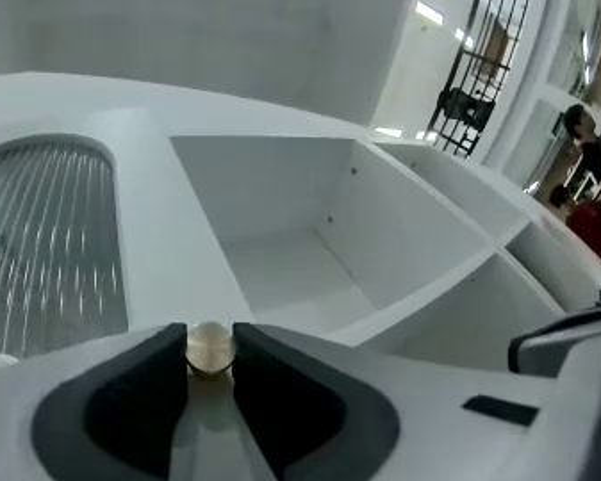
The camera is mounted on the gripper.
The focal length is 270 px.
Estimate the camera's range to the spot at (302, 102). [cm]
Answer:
478.1 cm
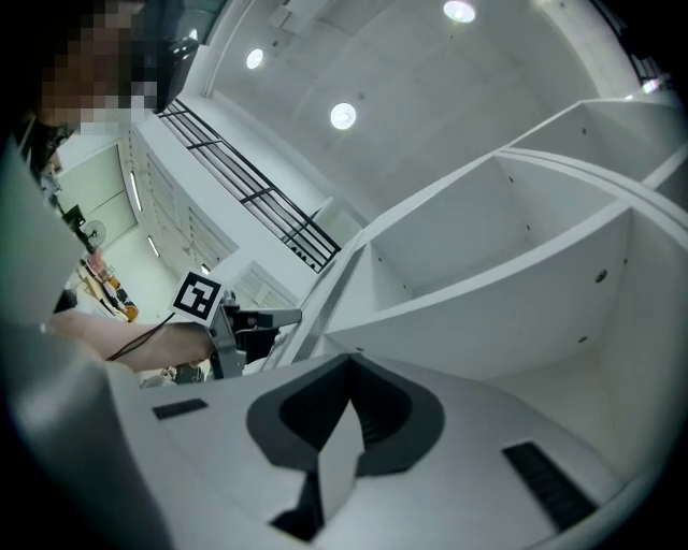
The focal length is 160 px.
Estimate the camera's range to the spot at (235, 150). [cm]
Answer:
215.4 cm
